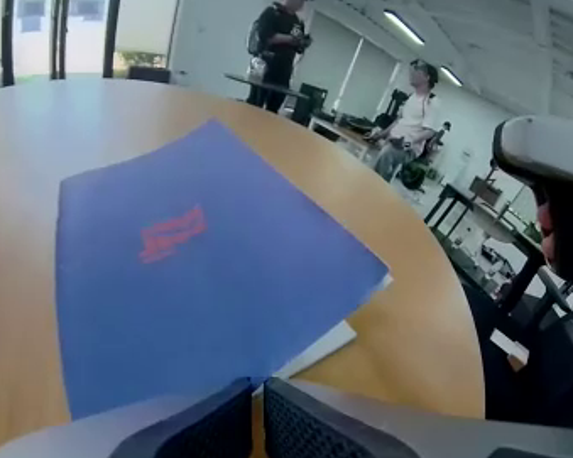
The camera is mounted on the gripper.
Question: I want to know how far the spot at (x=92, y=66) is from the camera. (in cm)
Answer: 271.3 centimetres

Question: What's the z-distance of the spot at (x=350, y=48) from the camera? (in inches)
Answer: 182.6 inches

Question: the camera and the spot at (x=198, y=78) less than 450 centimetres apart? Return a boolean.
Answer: true

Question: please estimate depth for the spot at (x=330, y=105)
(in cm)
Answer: 533.1 centimetres

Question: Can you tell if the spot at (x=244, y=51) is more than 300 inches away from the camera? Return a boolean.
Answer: false

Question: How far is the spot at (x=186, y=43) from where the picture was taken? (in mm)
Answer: 3158 millimetres

